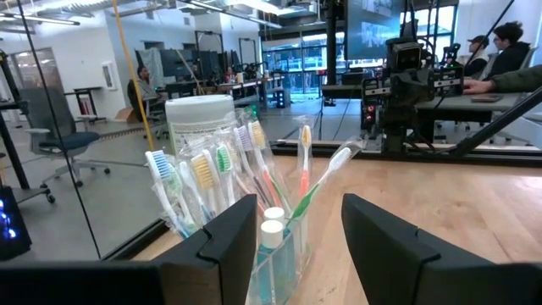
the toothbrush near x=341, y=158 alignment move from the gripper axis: 2.6 in to the right, then 2.1 in down
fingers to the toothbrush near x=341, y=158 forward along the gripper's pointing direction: 7.6 in
